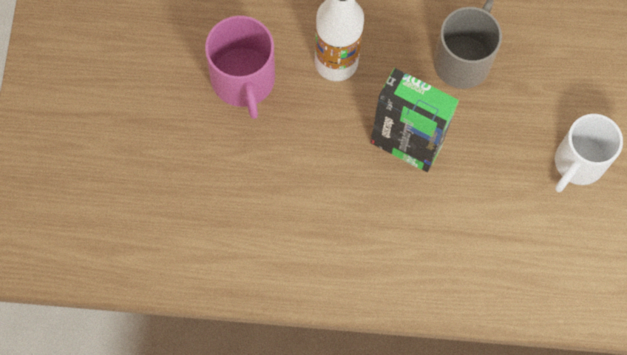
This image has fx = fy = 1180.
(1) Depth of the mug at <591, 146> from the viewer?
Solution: 1.6 m.
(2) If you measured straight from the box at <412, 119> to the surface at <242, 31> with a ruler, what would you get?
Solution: 0.3 m.
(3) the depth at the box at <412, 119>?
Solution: 1.4 m.
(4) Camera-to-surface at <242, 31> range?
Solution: 1.6 m.
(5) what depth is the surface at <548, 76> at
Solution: 1.6 m.
